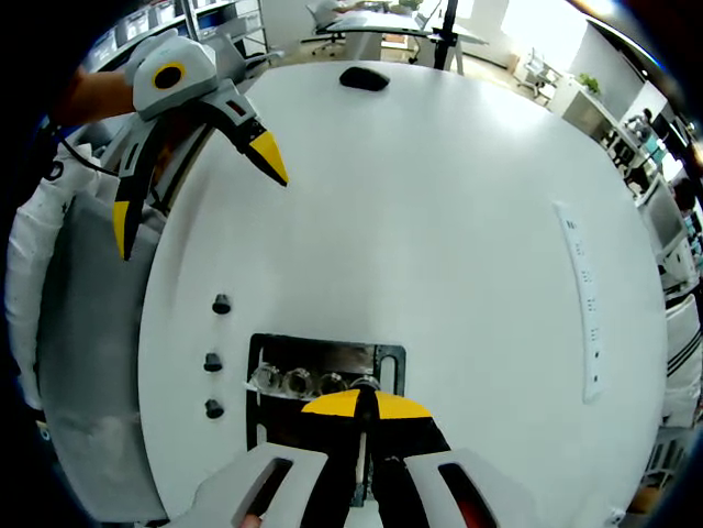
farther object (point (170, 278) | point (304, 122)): Point (304, 122)
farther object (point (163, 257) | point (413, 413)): Point (163, 257)
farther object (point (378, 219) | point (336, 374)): Point (378, 219)
